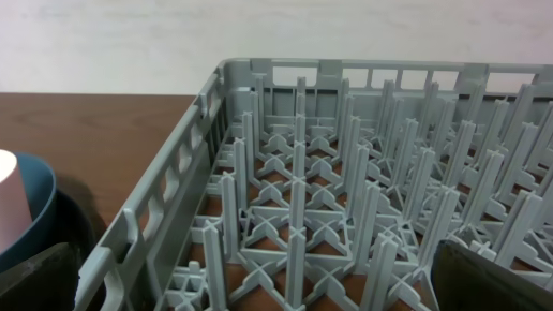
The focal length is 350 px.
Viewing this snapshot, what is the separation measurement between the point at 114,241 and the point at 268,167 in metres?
0.240

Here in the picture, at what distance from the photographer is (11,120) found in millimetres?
519

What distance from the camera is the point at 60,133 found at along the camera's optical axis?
0.486 metres

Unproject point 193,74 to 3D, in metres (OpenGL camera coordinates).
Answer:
(-0.147, 0.143, -0.603)

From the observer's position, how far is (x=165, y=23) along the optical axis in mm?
558

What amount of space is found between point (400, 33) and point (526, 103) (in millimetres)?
208

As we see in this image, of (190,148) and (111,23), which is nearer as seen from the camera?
(190,148)

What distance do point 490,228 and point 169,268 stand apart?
29.1cm

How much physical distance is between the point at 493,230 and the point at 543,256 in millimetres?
40

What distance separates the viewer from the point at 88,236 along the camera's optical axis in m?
0.299

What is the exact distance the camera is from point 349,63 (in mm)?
472

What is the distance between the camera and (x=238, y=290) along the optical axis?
27.1 cm

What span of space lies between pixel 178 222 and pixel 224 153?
0.455 ft

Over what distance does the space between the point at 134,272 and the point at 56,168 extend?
10.84 inches

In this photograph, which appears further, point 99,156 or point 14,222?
point 99,156

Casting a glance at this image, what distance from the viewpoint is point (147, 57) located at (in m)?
0.590

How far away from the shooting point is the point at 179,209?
286 mm

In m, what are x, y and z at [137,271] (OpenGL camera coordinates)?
(-0.089, -0.074, -0.219)

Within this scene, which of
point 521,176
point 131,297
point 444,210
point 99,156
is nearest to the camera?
point 131,297

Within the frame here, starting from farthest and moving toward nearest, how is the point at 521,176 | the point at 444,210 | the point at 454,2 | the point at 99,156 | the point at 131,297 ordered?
the point at 454,2 → the point at 99,156 → the point at 521,176 → the point at 444,210 → the point at 131,297

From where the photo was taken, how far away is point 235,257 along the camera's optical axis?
0.984 ft

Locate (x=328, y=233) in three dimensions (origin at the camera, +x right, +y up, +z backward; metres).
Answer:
(0.047, -0.071, -0.325)

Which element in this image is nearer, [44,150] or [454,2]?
[44,150]
